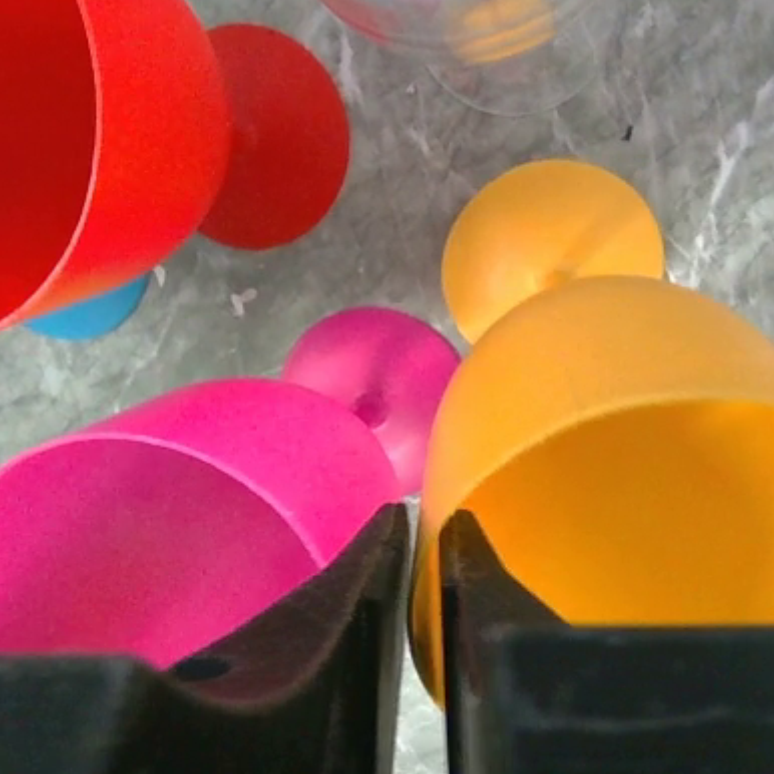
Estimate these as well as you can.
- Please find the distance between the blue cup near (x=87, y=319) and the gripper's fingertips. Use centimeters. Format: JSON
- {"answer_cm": 21.5}
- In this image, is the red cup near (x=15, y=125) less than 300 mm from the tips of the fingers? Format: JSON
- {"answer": true}
